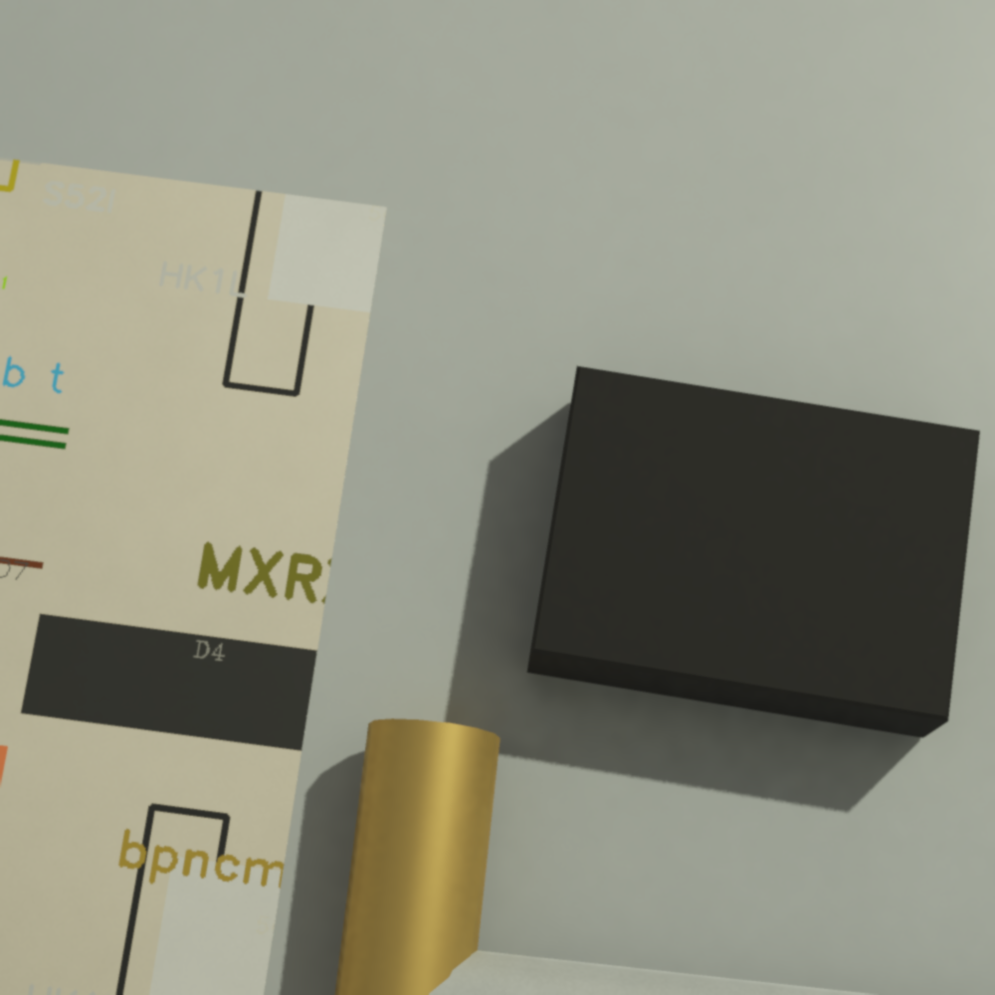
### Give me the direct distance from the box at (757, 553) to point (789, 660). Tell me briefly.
approx 0.9 in

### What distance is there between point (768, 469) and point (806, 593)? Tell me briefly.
~1.1 in

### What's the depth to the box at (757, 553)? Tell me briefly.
Looks like 16.5 in.

